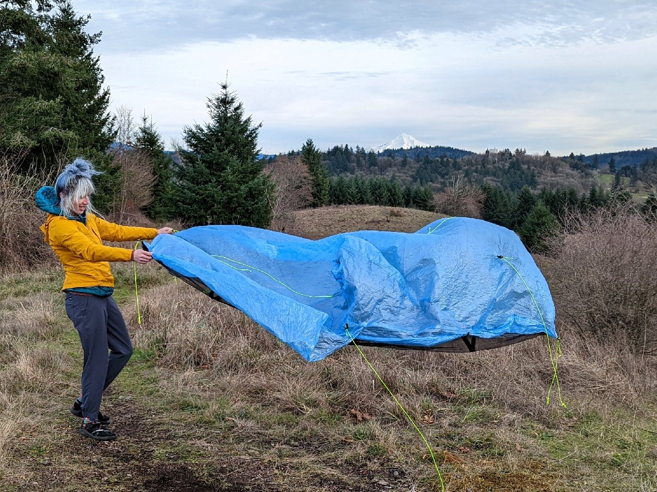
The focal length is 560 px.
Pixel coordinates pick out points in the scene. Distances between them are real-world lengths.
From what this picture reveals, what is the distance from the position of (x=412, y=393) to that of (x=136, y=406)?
258 centimetres

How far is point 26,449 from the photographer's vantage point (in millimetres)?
4001

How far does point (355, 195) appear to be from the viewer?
193ft

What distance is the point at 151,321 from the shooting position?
748 cm

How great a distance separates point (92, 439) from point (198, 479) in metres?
1.08

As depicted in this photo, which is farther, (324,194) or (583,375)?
(324,194)

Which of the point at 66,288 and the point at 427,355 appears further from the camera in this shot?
the point at 427,355

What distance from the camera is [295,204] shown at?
154 feet

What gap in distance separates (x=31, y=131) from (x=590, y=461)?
18.2 metres

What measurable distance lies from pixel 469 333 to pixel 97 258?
2962mm

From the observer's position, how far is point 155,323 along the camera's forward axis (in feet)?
24.1

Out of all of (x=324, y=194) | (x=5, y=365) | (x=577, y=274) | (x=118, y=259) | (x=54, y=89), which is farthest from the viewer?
(x=324, y=194)

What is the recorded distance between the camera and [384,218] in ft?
142

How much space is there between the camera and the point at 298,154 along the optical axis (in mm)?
59341

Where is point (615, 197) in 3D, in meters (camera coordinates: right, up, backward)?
(12.52, 2.11, -24.63)

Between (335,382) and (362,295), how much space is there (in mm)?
1375

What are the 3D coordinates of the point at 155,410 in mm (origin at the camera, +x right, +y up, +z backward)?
(-1547, -1474, -4929)

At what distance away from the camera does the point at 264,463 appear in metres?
4.01

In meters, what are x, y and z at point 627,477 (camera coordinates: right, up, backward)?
(2.09, -1.62, -3.94)

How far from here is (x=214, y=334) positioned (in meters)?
6.56

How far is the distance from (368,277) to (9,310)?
6.46 metres

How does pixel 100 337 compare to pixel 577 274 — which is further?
pixel 577 274

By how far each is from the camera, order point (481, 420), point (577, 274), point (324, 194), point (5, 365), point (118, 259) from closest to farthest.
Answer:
point (118, 259)
point (481, 420)
point (5, 365)
point (577, 274)
point (324, 194)
